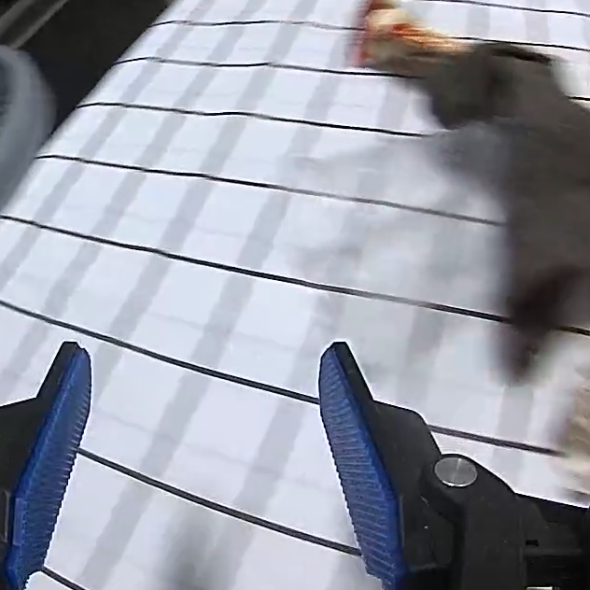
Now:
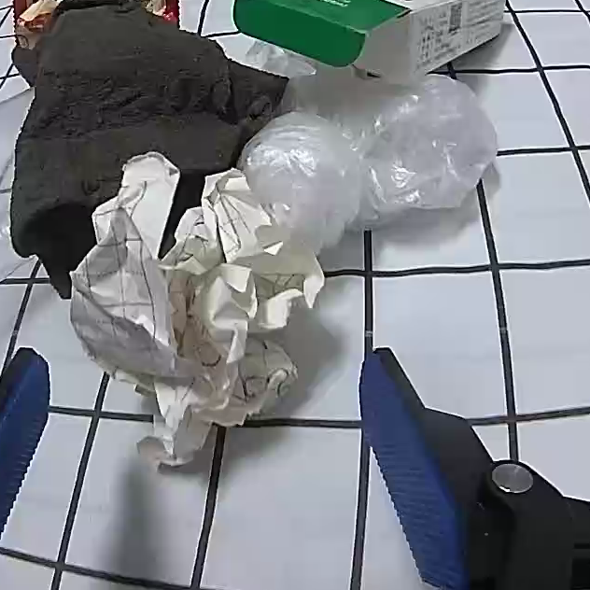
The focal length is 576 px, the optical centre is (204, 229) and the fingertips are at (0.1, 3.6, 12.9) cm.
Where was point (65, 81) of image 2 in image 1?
[532, 137]
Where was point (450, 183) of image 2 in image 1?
out of view
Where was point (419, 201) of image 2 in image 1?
out of view
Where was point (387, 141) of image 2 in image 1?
out of view
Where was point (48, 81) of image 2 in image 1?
[520, 133]
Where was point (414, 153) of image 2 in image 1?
out of view
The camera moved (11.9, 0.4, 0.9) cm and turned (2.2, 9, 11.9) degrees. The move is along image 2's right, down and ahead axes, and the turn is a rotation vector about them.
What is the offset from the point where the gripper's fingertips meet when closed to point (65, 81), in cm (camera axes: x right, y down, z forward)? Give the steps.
In image 1: (532, 137)
Lens distortion: too large to triangulate
Depth ≈ 17.6 cm
Right of the camera ≈ -4.4 cm
Down from the camera ≈ -4.7 cm
From the fingertips = (right, down, depth) − fingertips = (-4.4, -4.7, 17.6) − (0.1, 3.6, 12.9) = (-4.5, -8.3, 4.7) cm
Between the fingers? no
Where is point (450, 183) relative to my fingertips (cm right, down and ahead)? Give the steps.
In image 1: out of view, so can't triangulate
Depth ≈ 15.7 cm
Right of the camera ≈ 7.2 cm
Down from the camera ≈ -1.3 cm
From the fingertips = (right, down, depth) − fingertips = (7.2, -1.3, 15.7) − (0.1, 3.6, 12.9) = (7.1, -4.9, 2.8) cm
Between the fingers? no
